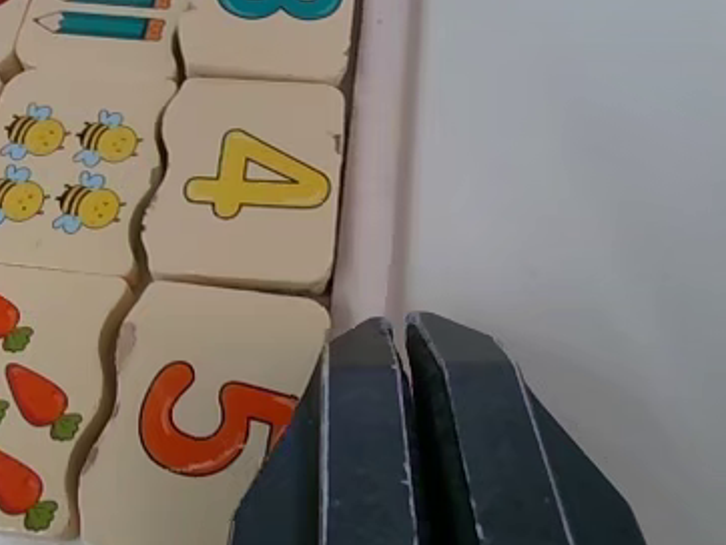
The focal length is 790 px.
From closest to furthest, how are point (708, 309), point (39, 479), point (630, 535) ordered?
point (630, 535)
point (39, 479)
point (708, 309)

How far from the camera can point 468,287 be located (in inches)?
4.55

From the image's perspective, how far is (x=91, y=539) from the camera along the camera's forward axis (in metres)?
0.092

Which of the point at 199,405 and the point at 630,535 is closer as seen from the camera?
the point at 630,535

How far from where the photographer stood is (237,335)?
4.11 inches

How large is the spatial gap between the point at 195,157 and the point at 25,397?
4.2cm

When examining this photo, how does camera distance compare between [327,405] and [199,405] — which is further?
[199,405]

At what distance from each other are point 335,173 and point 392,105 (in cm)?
1.8

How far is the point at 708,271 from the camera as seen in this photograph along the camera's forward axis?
0.119m

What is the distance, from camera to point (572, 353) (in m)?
0.111

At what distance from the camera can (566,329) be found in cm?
11.3

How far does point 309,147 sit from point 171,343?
1.46 inches

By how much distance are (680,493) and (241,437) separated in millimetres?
57

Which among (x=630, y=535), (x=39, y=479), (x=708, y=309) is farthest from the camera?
(x=708, y=309)

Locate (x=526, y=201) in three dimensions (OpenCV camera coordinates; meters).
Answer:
(0.025, -0.011, 0.123)

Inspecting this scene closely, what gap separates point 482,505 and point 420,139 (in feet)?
0.246

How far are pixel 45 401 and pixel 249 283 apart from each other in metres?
0.031

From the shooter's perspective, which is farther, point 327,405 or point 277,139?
point 277,139

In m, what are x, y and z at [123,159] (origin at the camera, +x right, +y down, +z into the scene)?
(-0.036, -0.017, 0.118)

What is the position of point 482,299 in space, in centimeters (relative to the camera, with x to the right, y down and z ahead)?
(1.7, 0.4, 11.5)

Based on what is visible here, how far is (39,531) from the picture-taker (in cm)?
9.2

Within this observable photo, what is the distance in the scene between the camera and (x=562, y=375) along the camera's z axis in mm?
110

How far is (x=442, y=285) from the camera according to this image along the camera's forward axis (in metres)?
0.115
